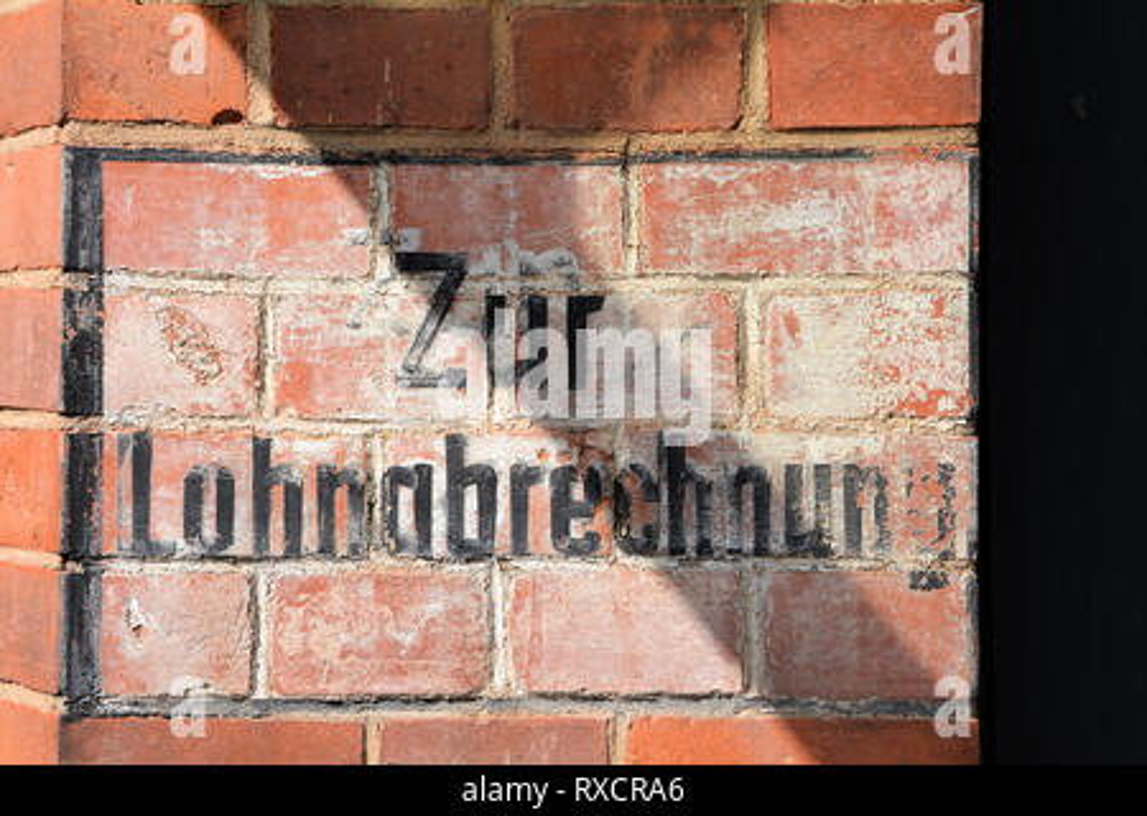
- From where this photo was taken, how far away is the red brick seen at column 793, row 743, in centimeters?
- Estimated at 98.7 cm.
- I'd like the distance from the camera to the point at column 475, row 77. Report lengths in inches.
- I'd say 38.8 in.
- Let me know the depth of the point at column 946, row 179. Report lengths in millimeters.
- About 983 mm from the camera.
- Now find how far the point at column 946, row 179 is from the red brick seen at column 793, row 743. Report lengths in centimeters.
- Roughly 31.7 cm.
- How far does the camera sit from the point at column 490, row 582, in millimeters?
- Approximately 985 mm.
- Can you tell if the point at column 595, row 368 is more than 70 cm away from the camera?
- yes
